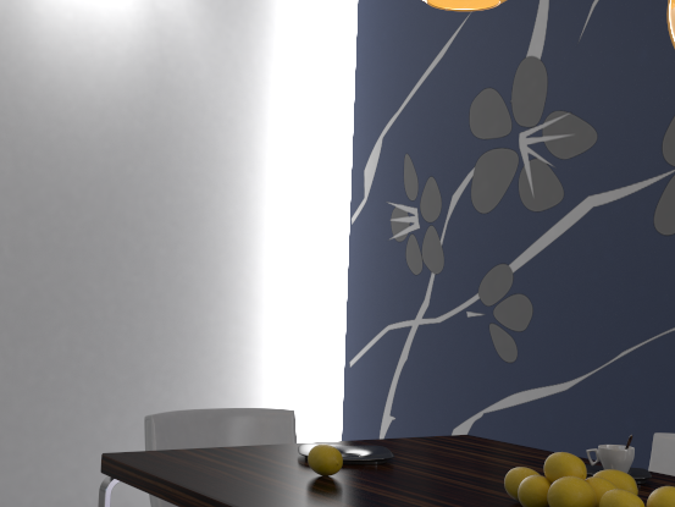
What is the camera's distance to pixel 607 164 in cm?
409

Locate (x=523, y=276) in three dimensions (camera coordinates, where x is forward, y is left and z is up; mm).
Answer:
(4454, -762, -94)

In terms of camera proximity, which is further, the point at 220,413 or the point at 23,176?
the point at 23,176

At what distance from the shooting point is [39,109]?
4.99m

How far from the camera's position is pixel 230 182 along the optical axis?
553 cm

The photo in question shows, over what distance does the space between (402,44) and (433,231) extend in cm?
97

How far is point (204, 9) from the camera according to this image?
546 centimetres

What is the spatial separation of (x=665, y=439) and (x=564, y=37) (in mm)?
1768

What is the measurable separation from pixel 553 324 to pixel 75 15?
2.65 m

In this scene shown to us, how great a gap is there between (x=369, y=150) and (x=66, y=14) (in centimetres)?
161

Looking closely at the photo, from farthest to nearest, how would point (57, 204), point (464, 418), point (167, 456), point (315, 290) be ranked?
point (315, 290) > point (57, 204) > point (464, 418) > point (167, 456)

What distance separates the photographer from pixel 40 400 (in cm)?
499

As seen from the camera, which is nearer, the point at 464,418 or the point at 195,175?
the point at 464,418

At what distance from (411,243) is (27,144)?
6.03ft

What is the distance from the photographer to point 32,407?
196 inches

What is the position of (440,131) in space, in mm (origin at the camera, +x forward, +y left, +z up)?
(4966, -473, 564)

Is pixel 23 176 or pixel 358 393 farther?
pixel 358 393

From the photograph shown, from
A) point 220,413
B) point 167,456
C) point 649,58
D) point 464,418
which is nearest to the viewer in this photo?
point 167,456

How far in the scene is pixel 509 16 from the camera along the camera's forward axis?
15.1ft

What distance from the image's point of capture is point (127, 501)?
522 cm

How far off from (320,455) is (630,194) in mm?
2068

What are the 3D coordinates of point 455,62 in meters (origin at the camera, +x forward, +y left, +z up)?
(4.89, -0.54, 0.87)

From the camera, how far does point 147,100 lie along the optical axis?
17.3 ft
